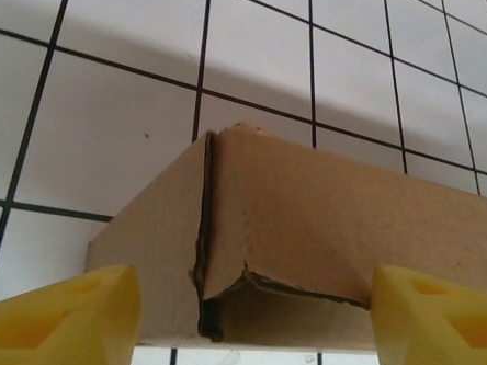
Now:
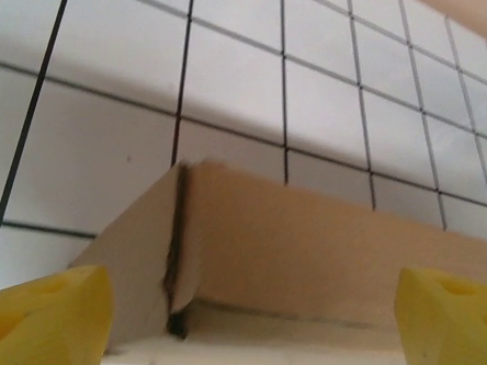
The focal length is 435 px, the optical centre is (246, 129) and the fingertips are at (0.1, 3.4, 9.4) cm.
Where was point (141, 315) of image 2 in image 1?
[168, 309]
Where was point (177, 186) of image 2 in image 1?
[205, 157]
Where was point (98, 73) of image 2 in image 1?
[112, 43]
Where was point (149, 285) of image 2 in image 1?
[176, 275]
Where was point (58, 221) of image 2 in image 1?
[72, 203]
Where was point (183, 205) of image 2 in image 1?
[213, 179]
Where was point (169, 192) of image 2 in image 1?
[196, 165]
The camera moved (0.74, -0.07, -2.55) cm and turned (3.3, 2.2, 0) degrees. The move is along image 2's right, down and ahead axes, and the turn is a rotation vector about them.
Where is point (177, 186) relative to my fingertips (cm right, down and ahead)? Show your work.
In image 1: (205, 157)
Lens distortion: too large to triangulate
Estimated depth ≈ 13.7 cm
Right of the camera = (x - centre x) · depth / focal length = (177 - 246) · 13.7 / 435 = -2.2 cm
Down from the camera = (y - centre y) · depth / focal length = (186 - 129) · 13.7 / 435 = 1.8 cm
From the fingertips = (right, down, depth) - fingertips = (-2.2, 1.8, 13.7) - (0.1, 3.4, 9.4) = (-2.3, -1.6, 4.3) cm
Between the fingers? no
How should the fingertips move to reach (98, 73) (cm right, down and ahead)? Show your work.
In image 1: (112, 43)
Lens distortion: small
Without the rotation = (112, 43) rotated by (-3.3, -2.2, 0) degrees = (95, 68)
Parallax in y = 68 - 73 = -5 px, too small to triangulate
Estimated depth ≈ 31.3 cm
Right of the camera = (x - centre x) · depth / focal length = (98 - 246) · 31.3 / 435 = -10.6 cm
Down from the camera = (y - centre y) · depth / focal length = (73 - 129) · 31.3 / 435 = -4.0 cm
From the fingertips = (right, down, depth) - fingertips = (-10.6, -4.0, 31.3) - (0.1, 3.4, 9.4) = (-10.7, -7.4, 21.9) cm
Between the fingers? no
